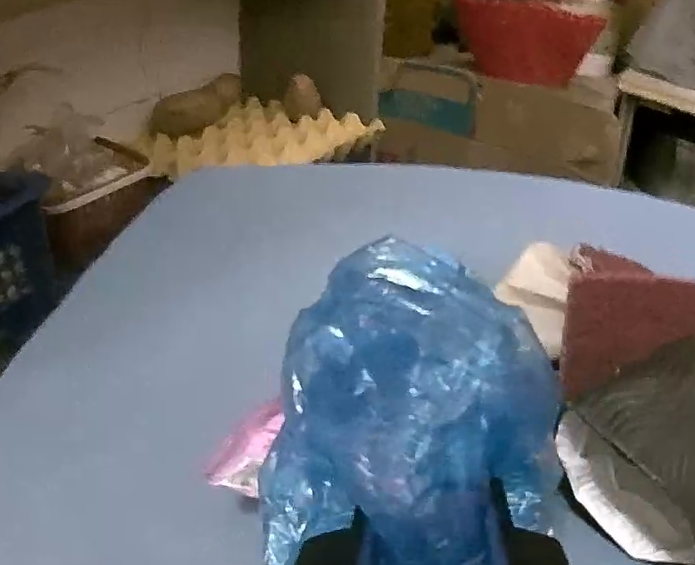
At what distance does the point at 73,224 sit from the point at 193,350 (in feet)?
0.877

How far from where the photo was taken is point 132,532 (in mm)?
167

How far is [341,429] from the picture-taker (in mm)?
114

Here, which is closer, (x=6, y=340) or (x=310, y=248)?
(x=310, y=248)

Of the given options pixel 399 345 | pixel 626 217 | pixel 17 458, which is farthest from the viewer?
pixel 626 217

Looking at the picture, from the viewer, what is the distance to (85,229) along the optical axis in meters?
0.439

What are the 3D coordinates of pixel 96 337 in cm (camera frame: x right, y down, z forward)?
(-14.4, 2.6, 26.6)

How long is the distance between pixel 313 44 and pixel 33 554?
747 mm

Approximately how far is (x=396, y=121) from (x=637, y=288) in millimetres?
604

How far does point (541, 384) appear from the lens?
12.0cm

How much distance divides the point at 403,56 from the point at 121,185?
55.2 cm

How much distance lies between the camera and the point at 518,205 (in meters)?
0.363

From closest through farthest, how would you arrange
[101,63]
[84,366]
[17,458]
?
[17,458], [84,366], [101,63]

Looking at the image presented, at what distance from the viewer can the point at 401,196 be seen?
37.8 centimetres

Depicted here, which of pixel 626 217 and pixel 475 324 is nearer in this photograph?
pixel 475 324

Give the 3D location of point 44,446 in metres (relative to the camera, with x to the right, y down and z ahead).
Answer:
(-0.146, 0.069, 0.202)

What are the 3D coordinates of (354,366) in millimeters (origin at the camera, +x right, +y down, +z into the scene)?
(1, 20, 120)

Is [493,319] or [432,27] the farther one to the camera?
[432,27]

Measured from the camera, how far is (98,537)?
164mm

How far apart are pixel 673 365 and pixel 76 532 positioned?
9.22 inches

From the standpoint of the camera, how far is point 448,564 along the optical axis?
0.334ft

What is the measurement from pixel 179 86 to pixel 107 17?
0.590 feet

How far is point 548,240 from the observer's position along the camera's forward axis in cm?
32.5
